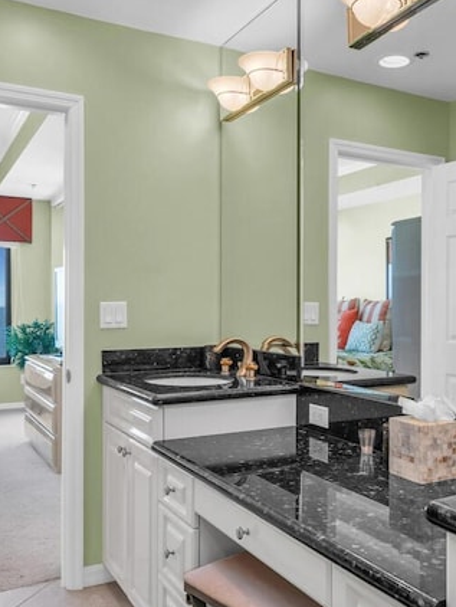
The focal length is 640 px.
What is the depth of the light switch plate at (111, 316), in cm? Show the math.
Edge pixels: (99, 315), (127, 315)
Real span ≈ 12.7 cm
Span in the image = 127 − 99 = 28 px
Depth = focal length × real span ÷ span in the image = 640 × 12.7 ÷ 28 = 290.3 cm
